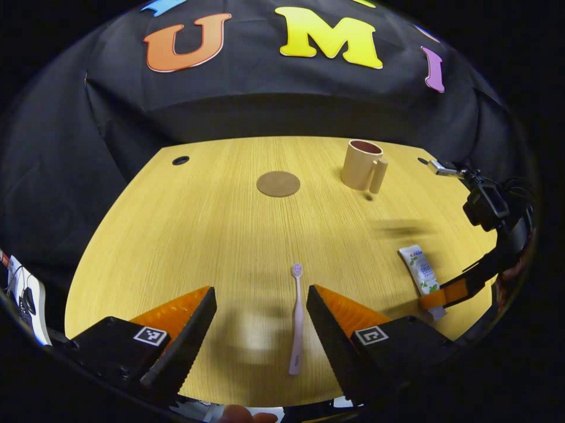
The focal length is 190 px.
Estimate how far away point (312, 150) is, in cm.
55.7
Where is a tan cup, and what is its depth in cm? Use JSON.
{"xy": [359, 165], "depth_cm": 34.4}
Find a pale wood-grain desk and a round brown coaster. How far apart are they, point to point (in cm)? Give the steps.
Pale wood-grain desk: pixel (219, 234), depth ≈ 30.4 cm
Round brown coaster: pixel (278, 184), depth ≈ 40.9 cm
Offset across the image ≈ 15.6 cm
Depth offset = 40.9 − 30.4 = 10.5 cm
Straight-line distance = √(offset across the image² + depth offset²) = √(15.6² + 10.5²) = 18.8 cm
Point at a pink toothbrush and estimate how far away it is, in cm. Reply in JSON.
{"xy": [298, 319], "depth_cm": 19.1}
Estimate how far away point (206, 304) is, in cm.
11.6
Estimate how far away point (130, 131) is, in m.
0.54
